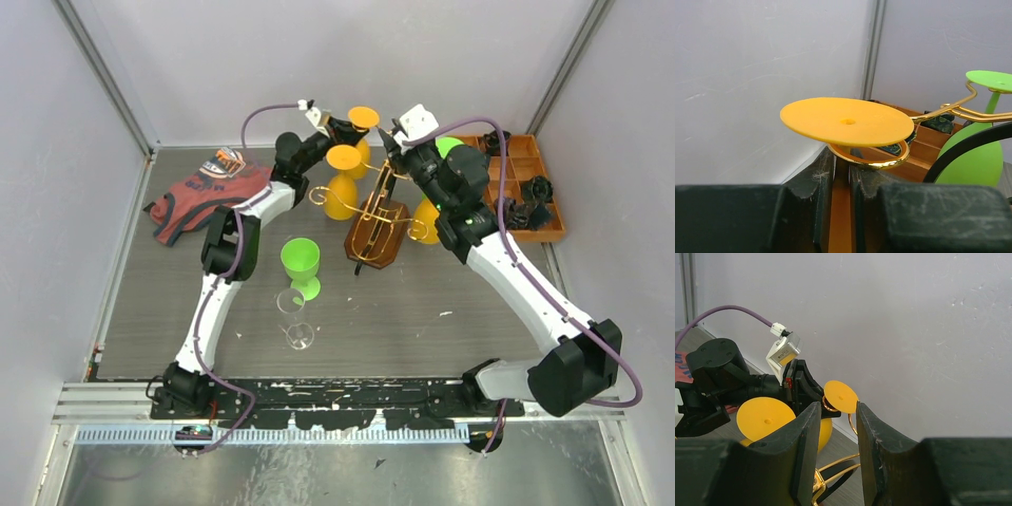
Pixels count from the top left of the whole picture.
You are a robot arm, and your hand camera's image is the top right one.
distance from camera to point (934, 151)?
about 18.8 in

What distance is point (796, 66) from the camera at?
about 14.1 in

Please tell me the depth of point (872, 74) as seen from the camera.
about 25.9 in

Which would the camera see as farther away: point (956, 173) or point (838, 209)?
point (956, 173)

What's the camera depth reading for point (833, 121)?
about 4.4 in

